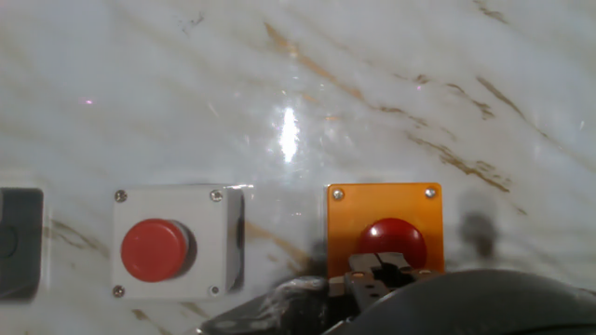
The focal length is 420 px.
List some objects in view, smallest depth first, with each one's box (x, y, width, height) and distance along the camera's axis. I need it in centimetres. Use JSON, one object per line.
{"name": "white push button box", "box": [112, 184, 132, 116], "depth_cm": 23.3}
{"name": "orange push button box", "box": [327, 183, 117, 94], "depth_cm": 26.2}

